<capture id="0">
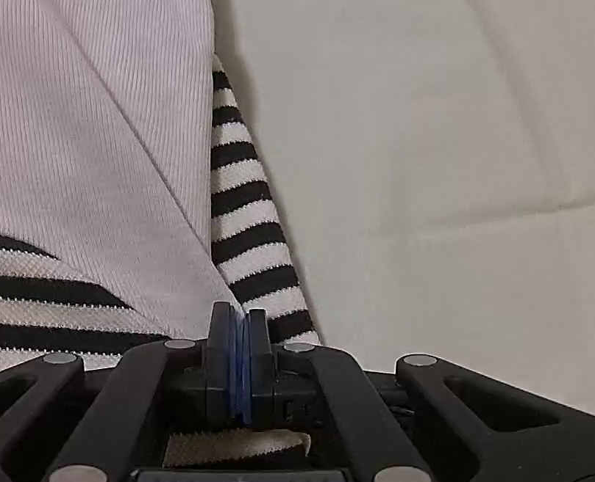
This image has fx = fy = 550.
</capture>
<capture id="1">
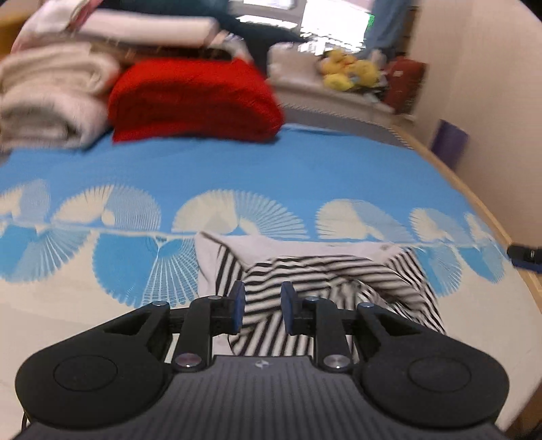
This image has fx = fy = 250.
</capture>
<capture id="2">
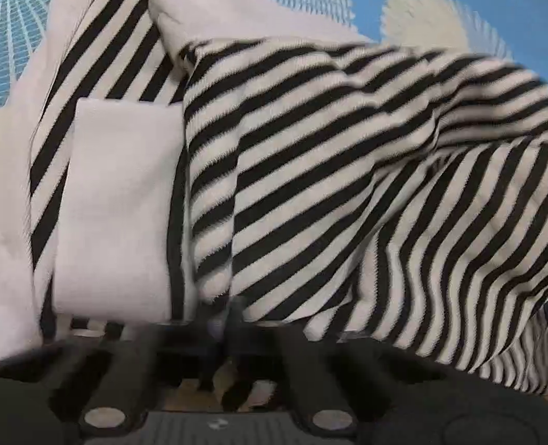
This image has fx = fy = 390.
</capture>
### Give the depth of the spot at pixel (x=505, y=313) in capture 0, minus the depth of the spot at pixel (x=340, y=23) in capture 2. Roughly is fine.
-6 centimeters

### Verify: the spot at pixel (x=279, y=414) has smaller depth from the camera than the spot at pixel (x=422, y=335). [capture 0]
Yes

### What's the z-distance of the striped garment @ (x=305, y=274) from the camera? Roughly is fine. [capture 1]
40 centimeters

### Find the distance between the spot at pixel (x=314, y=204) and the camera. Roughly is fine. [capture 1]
61 centimeters

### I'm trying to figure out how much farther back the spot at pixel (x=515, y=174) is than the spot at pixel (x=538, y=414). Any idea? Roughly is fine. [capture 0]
15 centimeters

